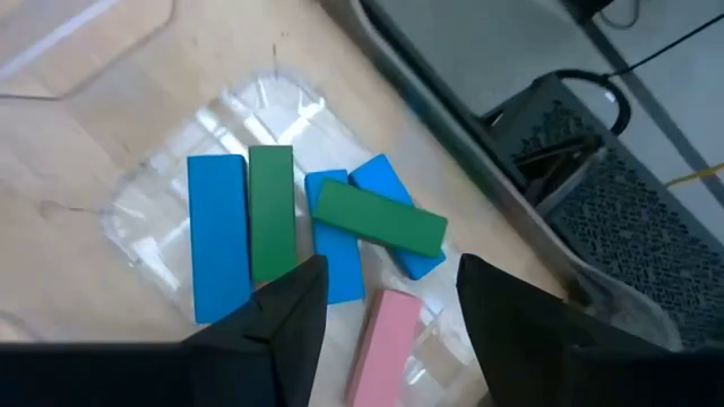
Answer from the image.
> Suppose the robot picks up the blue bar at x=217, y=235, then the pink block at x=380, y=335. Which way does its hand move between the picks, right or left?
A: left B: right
B
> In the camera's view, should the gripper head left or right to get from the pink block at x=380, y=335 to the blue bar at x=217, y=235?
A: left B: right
A
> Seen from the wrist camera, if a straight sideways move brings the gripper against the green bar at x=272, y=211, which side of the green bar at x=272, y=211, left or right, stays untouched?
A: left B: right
A
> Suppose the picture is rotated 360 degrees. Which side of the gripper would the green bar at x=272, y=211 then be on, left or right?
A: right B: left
B
